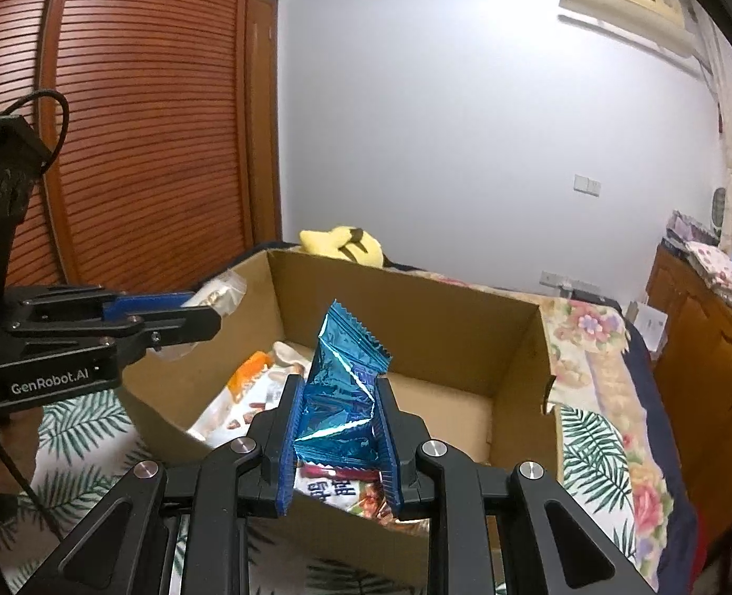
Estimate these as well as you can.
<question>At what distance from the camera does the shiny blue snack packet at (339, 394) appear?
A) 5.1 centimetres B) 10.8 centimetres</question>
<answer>B</answer>
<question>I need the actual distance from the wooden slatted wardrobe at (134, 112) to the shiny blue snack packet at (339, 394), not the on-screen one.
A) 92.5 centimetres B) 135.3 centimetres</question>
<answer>A</answer>
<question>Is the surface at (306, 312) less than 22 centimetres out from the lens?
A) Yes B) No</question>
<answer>B</answer>
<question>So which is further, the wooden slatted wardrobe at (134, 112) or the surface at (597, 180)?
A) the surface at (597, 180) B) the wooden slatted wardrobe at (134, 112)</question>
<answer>A</answer>
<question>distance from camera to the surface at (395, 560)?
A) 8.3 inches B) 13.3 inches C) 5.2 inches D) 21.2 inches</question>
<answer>C</answer>
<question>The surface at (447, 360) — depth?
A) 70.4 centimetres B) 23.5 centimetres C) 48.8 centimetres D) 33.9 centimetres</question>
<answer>D</answer>
